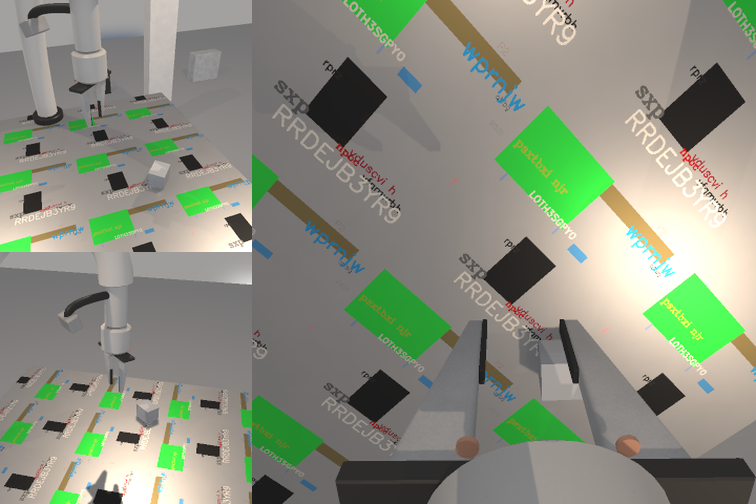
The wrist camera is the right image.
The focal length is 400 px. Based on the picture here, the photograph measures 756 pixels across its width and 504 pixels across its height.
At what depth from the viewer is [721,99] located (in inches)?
10.98

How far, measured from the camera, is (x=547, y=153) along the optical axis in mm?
291

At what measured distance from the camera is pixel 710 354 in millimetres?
348

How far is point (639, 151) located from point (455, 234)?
150mm

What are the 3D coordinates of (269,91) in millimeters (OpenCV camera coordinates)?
(-163, -112, 276)

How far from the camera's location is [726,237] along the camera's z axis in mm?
313

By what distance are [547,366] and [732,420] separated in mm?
200

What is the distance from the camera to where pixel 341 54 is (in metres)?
0.268

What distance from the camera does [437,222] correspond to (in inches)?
12.11

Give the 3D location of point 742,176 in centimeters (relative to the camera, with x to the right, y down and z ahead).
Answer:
(17.7, -5.6, 29.7)

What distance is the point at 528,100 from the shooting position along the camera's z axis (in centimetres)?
27.9

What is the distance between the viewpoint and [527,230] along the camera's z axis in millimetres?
310

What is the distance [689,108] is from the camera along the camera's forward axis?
28.1 centimetres

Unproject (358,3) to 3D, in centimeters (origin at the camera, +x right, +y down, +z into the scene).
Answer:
(-9.5, -16.1, 25.8)

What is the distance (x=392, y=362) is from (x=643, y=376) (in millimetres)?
223
